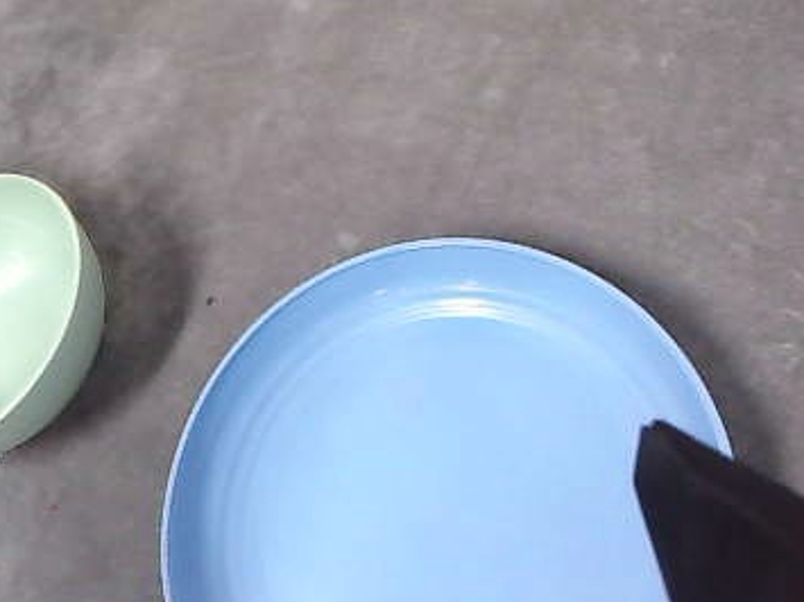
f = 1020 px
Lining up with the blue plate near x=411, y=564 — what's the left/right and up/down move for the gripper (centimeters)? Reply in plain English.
The horizontal and vertical correction to target the blue plate is 5.2 centimetres right and 17.1 centimetres down.
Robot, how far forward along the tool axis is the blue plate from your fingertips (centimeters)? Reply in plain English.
To be level with the blue plate, the gripper must still advance 18.3 centimetres.
